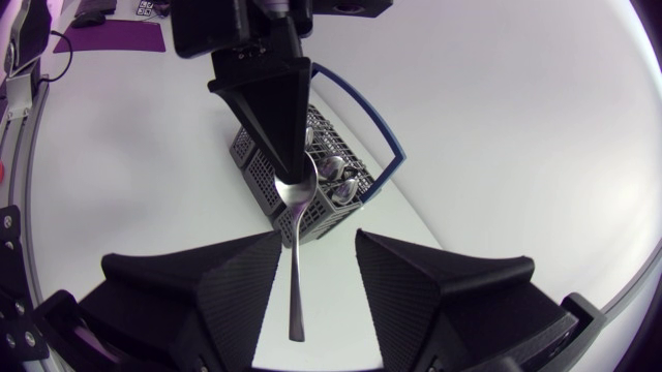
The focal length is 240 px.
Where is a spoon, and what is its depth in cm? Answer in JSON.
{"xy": [332, 164], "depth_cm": 28.7}
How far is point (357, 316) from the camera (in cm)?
32.9
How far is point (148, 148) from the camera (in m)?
0.293
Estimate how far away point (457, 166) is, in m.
0.648
